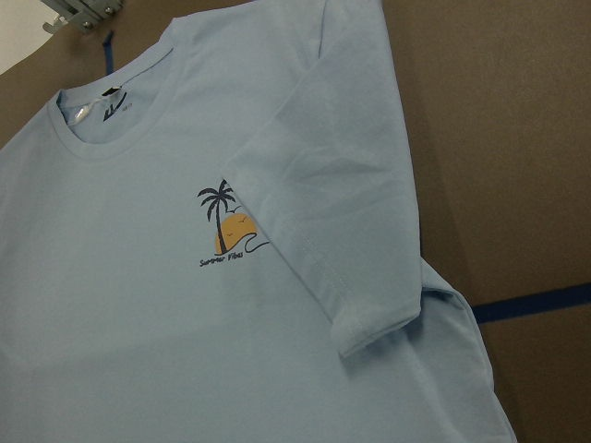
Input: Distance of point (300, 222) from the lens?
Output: 298 mm
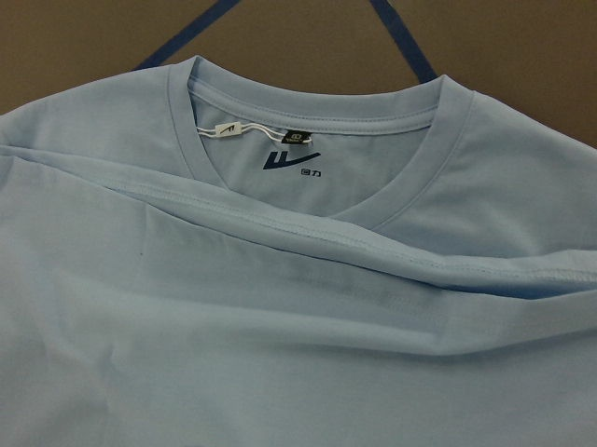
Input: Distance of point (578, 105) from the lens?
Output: 234 mm
